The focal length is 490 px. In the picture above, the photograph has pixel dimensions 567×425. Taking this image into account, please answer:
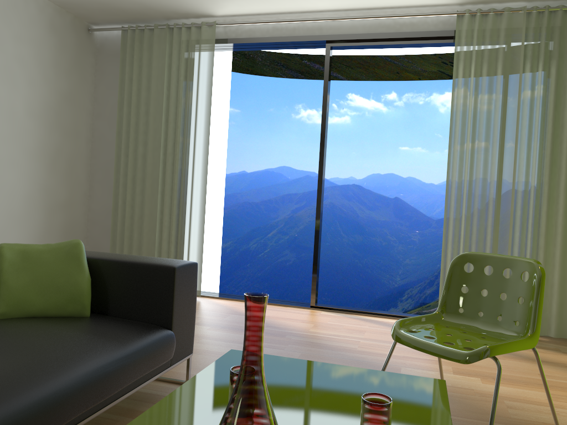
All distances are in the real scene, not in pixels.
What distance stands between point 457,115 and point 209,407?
338 centimetres

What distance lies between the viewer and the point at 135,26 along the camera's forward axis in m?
4.93

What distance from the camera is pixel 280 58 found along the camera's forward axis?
1061 cm

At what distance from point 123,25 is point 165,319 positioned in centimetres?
373

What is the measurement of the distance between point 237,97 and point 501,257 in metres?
8.81

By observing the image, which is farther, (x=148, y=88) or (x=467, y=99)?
(x=148, y=88)

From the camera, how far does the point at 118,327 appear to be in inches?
82.2

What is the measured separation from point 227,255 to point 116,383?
343 inches

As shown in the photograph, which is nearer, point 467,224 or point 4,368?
point 4,368

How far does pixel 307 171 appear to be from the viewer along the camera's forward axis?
10.6 metres

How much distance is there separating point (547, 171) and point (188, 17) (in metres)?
3.41

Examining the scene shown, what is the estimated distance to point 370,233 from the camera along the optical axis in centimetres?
1045

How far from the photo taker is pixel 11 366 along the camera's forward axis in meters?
1.54

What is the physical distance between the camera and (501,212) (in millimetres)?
3913

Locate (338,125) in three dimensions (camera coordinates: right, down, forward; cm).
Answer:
(117, -188, 1056)

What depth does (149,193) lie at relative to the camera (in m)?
4.75

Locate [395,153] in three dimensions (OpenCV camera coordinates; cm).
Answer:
(235, -124, 1032)

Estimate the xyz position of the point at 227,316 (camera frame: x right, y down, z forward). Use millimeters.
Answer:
(-450, 844, 3972)

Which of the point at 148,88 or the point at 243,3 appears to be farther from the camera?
the point at 148,88

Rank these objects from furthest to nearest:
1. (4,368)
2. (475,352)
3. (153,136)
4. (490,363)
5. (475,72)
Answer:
(153,136)
(475,72)
(490,363)
(475,352)
(4,368)

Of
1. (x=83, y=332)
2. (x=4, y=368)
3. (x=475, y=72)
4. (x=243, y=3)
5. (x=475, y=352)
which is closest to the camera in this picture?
(x=4, y=368)

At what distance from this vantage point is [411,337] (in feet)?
6.71

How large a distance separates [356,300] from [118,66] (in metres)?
7.23
